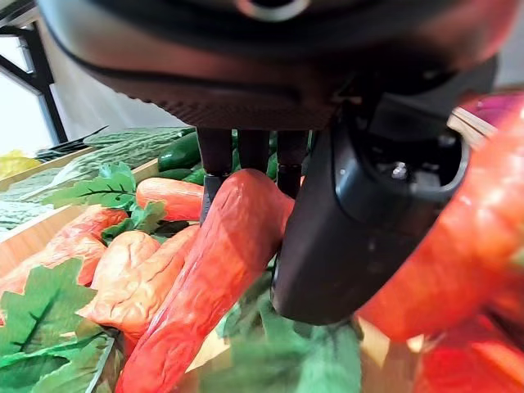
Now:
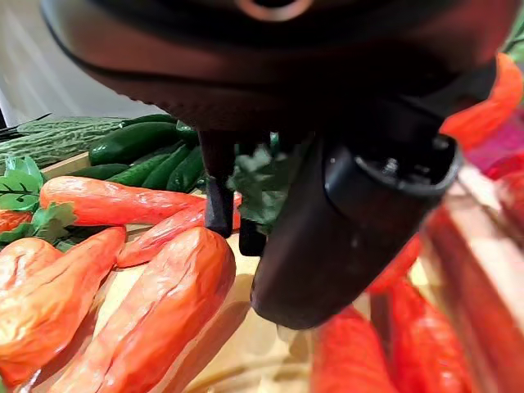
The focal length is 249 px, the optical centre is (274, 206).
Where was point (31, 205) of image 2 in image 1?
[126, 203]
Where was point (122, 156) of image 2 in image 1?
[184, 162]
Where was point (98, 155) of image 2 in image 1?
[166, 161]
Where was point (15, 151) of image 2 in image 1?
[101, 160]
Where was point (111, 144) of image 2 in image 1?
[176, 151]
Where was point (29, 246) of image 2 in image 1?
[135, 237]
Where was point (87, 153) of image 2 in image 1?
[156, 160]
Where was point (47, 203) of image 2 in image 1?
[145, 201]
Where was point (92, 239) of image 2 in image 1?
[183, 233]
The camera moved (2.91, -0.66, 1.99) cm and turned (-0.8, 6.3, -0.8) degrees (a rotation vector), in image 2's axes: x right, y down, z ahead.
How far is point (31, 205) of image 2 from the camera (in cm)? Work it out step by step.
Same point in image 1: (126, 203)
Lens distortion: small
Corrected for the turn = (126, 203) rotated by (0.8, -6.3, 0.8) degrees = (86, 197)
Disparity in x = 86 - 31 = 55 px
Pixels from centre = 86 - 274 = -188 px
Depth = (focal length * move right - pixels from centre * move ahead) / disparity = (249 * 2.91 - (-188) * 1.99) / 55 = (724.59 - (-374.12)) / 55 = 1098.71 / 55 = 20.0 cm
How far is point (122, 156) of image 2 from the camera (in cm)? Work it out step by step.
Same point in image 1: (184, 162)
Lens distortion: small
Corrected for the turn = (184, 162) rotated by (0.8, -6.3, 0.8) degrees = (152, 155)
Disparity in x = 152 - 122 = 30 px
Pixels from centre = 152 - 274 = -122 px
Depth = (focal length * move right - pixels from centre * move ahead) / disparity = (249 * 2.91 - (-122) * 1.99) / 30 = (724.59 - (-242.78)) / 30 = 967.37 / 30 = 32.2 cm
